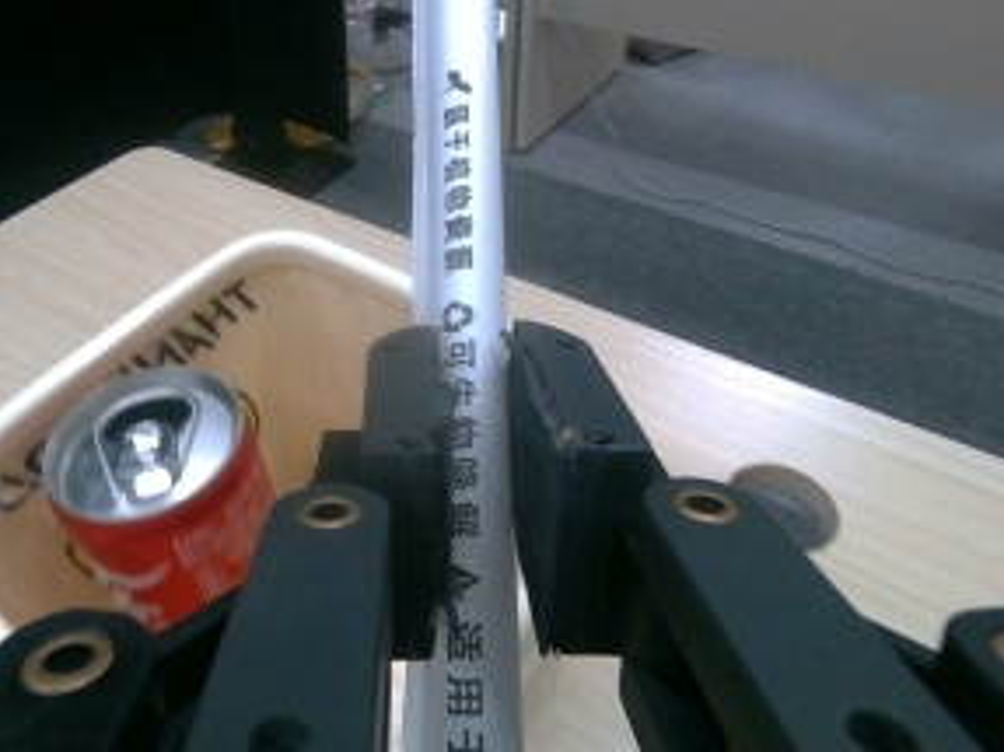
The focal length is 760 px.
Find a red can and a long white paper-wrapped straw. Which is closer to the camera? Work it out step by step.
Red can: pixel (152, 459), depth ≈ 19.8 cm
Long white paper-wrapped straw: pixel (460, 708), depth ≈ 8.3 cm
Depths: 8.3 < 19.8
Answer: long white paper-wrapped straw
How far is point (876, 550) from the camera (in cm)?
33.3
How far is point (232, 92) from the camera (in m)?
1.478
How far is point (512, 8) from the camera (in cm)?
150.6
